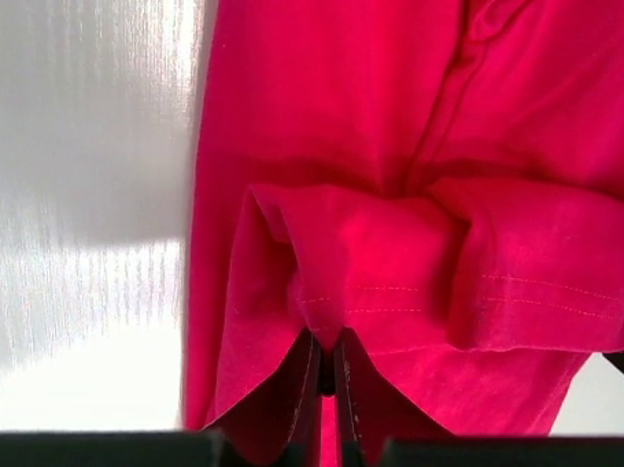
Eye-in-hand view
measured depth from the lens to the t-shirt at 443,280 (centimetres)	16.5
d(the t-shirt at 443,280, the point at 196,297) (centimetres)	7.6
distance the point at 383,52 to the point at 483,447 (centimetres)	13.2
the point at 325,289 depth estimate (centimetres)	14.3
